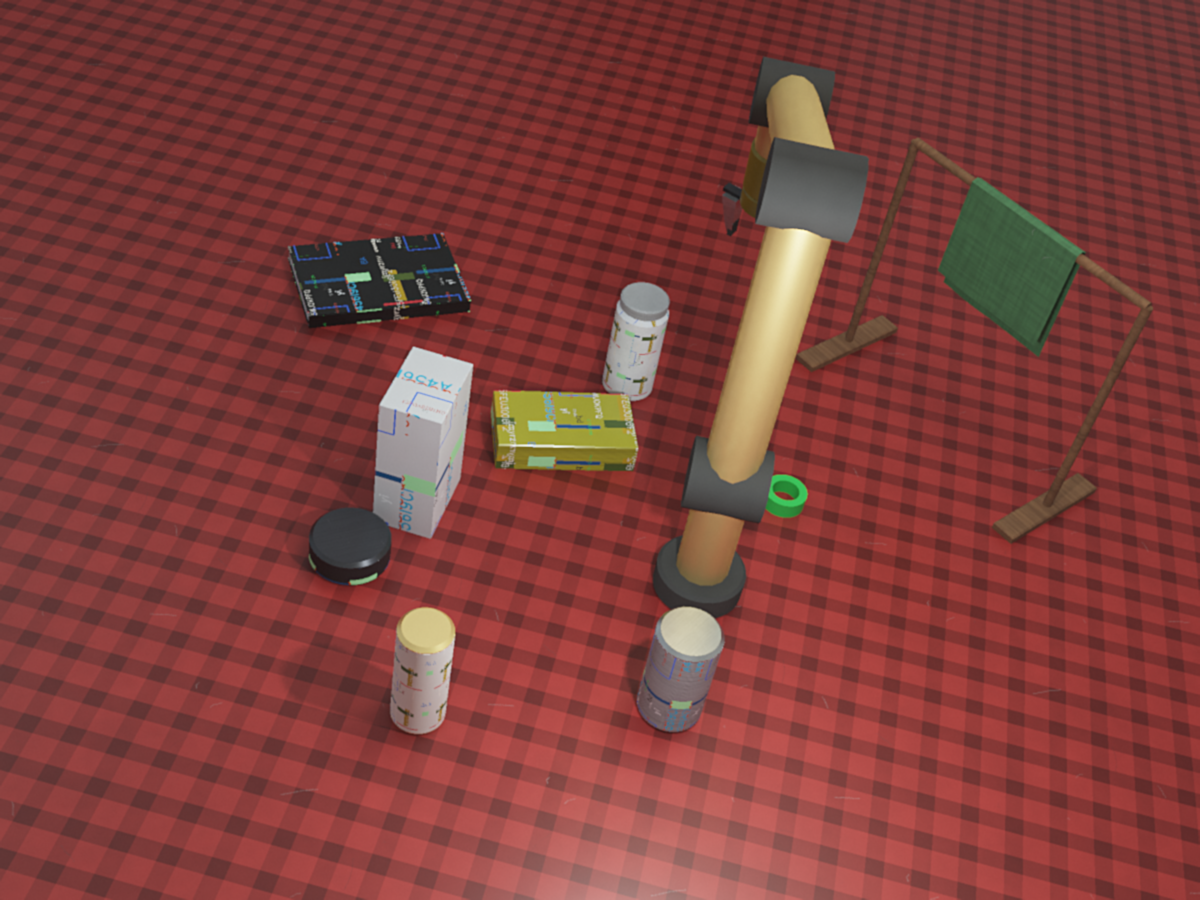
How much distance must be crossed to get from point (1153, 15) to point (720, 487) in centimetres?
179.8

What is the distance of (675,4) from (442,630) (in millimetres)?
1521

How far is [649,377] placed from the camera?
5.913ft

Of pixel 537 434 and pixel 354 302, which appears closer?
pixel 537 434

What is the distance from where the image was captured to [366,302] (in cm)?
185.5

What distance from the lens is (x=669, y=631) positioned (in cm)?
142.2

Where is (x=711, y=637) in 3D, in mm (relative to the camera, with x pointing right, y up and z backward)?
(105, -177, -1424)

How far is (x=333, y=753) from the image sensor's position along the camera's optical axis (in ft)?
4.647

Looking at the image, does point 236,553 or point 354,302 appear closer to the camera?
point 236,553

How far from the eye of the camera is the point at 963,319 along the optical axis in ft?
6.687

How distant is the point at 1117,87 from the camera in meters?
2.566

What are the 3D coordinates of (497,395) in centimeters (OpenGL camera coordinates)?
(-11.9, 6.3, -174.2)

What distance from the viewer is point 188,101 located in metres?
2.140

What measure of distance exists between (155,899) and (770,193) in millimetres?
794

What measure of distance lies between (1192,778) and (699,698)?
52.6 centimetres

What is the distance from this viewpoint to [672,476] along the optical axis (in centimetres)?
174.4

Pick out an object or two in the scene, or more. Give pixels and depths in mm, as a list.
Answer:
- can (421, 670): 1370 mm

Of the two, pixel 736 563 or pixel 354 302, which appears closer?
pixel 736 563
